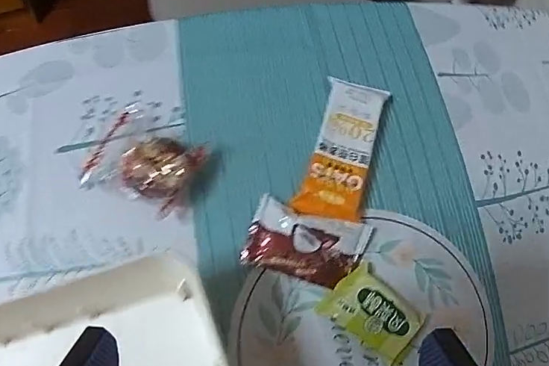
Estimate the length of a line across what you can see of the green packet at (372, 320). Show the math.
Real size ≈ 4.4 cm
Edges: (357, 340), (395, 291)
Apparent size = √((395 - 357)² + (340 - 291)²) = 62 px
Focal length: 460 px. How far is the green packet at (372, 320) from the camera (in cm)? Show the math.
Distance from the camera = focal length × real size / apparent size = 460 × 4.4 / 62 = 32.6 cm
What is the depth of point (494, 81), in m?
0.399
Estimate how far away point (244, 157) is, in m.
0.353
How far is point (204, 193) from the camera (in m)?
0.342
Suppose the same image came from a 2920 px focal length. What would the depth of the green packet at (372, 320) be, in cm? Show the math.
Distance from the camera = focal length × real size / apparent size = 2920 × 4.4 / 62 = 207.2 cm
